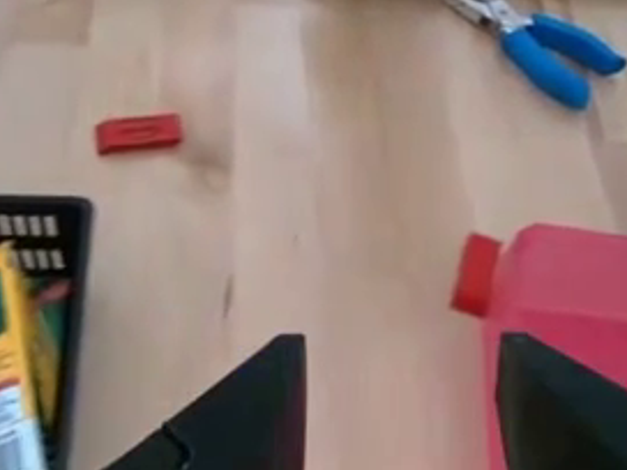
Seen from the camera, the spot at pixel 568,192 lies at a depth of 0.47 m.
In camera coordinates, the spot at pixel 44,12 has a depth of 0.49 m.
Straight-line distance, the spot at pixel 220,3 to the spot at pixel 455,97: 0.17 m.
